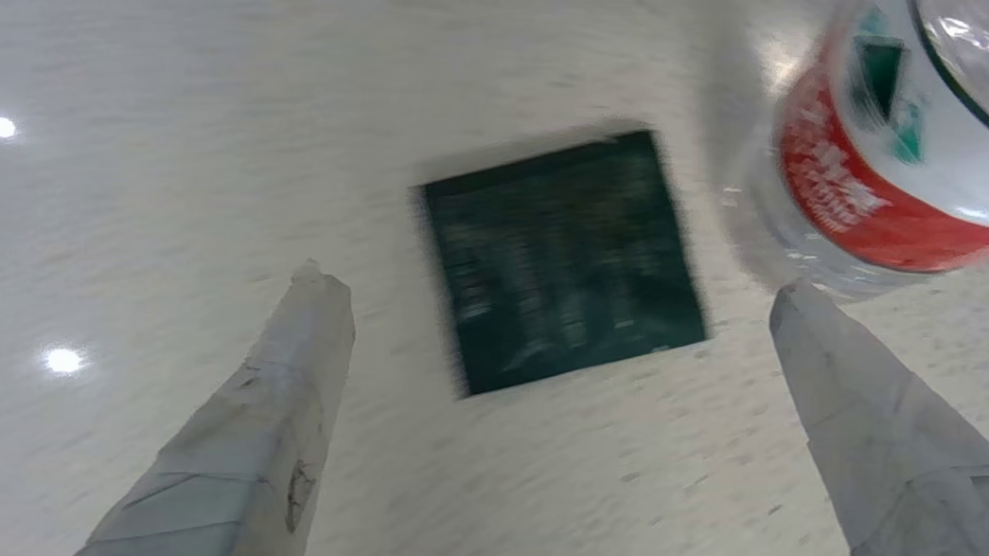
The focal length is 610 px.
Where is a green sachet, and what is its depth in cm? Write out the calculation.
Pixel: (562, 259)
Edges: (444, 288), (682, 231)
Size in pixels = √((682 - 444)² + (288 - 231)²) = 245 px
Real size ≈ 8.2 cm
Depth = focal length · real size / size in pixels = 610 · 8.2 / 245 = 20.4 cm
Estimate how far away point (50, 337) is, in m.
0.221
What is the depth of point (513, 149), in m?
0.212
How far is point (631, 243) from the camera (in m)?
0.203
